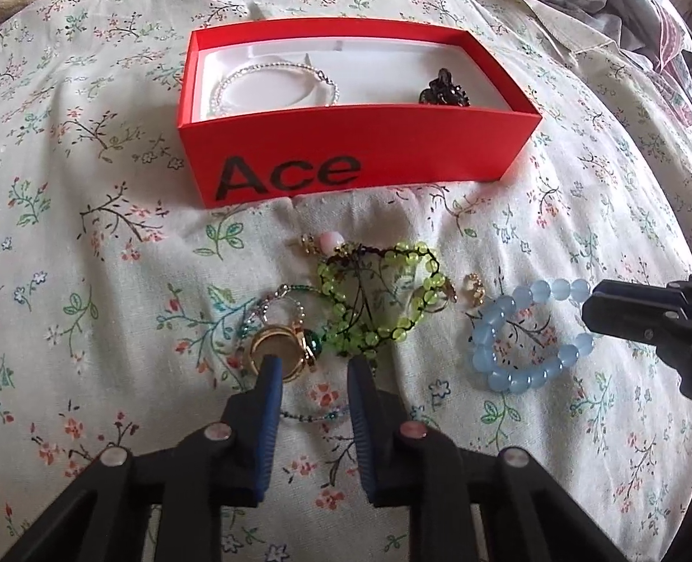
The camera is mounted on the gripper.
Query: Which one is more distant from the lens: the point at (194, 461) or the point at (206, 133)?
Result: The point at (206, 133) is the farther one.
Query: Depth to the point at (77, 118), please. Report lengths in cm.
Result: The point at (77, 118) sits about 16.0cm away.
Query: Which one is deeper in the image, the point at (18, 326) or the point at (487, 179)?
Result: The point at (487, 179) is further.
